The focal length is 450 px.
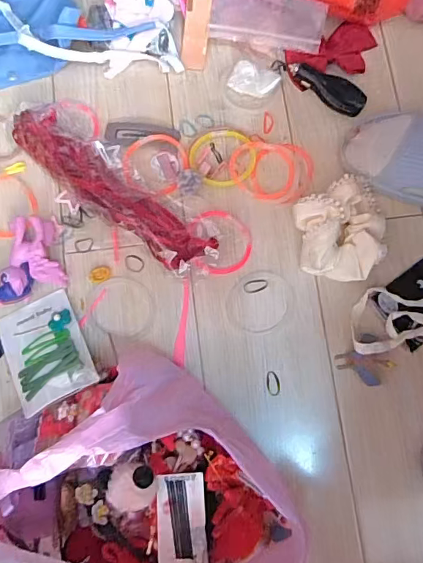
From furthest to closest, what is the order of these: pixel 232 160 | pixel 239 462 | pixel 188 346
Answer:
pixel 232 160
pixel 188 346
pixel 239 462

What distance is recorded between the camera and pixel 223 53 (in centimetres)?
52.6

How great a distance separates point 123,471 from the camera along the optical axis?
0.345 meters

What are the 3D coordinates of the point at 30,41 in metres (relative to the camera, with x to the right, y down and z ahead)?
(-0.194, -0.258, 0.483)

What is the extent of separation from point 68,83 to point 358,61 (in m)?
0.333

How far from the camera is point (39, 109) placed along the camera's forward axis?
0.478 metres

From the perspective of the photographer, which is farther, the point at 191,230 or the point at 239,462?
the point at 191,230

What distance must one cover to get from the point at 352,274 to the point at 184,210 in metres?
0.183

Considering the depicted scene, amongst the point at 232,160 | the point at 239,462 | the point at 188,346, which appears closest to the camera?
the point at 239,462

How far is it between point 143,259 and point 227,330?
0.383 feet

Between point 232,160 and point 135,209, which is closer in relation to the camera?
point 135,209

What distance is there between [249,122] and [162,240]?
0.593 ft

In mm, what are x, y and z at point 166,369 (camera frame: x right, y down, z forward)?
(-40, 79, 401)

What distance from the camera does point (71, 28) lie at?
0.486m

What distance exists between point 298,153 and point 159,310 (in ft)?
0.754

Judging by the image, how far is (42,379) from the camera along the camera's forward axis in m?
0.407

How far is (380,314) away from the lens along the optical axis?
1.532ft

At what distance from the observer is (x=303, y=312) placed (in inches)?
18.57

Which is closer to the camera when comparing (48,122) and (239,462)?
(239,462)

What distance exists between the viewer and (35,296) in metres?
0.465

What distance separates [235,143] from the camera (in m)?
0.499

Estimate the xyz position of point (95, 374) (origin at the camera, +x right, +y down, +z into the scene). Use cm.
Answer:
(-10.6, 8.6, 41.3)

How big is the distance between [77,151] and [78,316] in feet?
0.558
